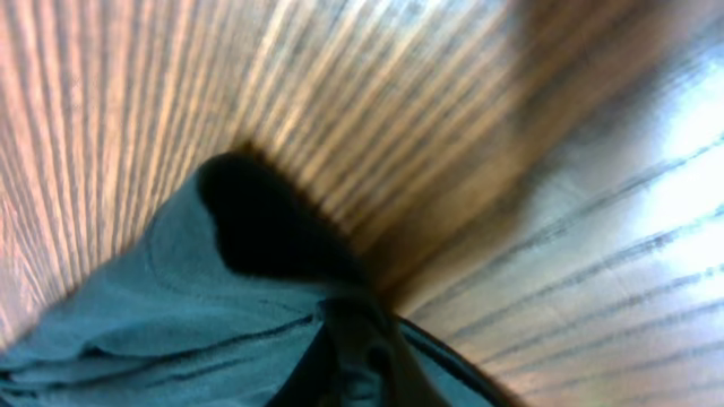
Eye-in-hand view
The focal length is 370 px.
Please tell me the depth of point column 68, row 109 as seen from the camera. 3.2 inches.
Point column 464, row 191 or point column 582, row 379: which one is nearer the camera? Point column 464, row 191.
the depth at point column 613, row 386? 3.4 inches.
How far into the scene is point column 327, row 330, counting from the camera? 3.2 inches.
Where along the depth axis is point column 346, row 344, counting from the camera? 2.9 inches.
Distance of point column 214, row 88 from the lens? 2.6 inches.
